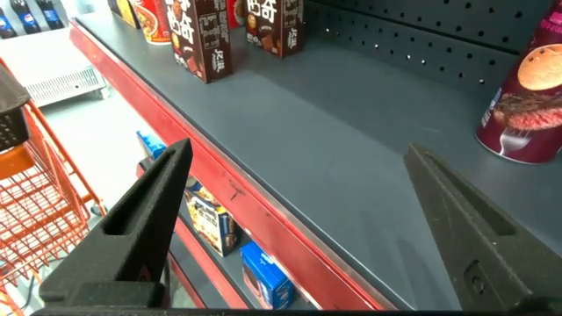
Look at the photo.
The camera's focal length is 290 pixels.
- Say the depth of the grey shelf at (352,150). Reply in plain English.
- The range from the camera to the grey shelf at (352,150) is 0.285 metres.
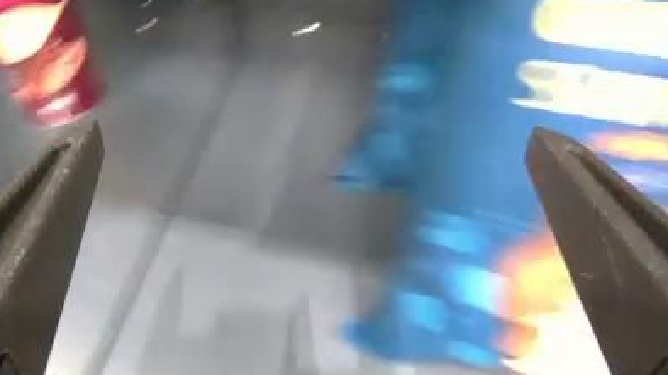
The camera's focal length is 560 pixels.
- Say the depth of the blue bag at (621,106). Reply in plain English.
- The range from the camera to the blue bag at (621,106) is 0.225 metres.
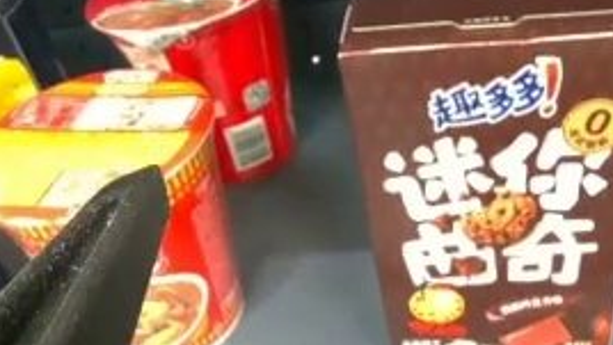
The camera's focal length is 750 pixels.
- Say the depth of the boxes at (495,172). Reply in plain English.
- The range from the camera to the boxes at (495,172) is 0.243 metres.
